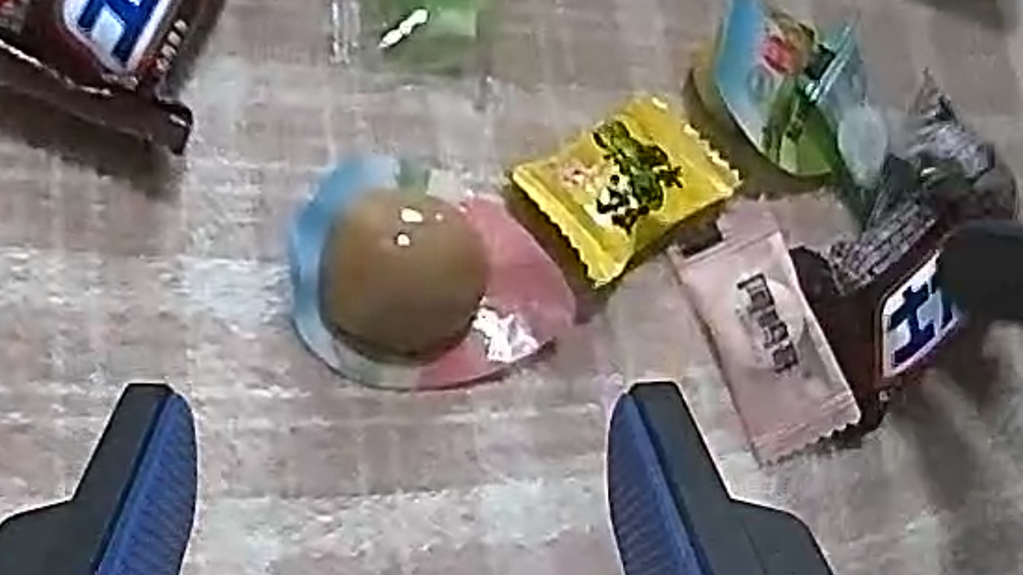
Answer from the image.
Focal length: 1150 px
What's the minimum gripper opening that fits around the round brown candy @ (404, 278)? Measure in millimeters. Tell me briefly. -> Just about 26 mm.
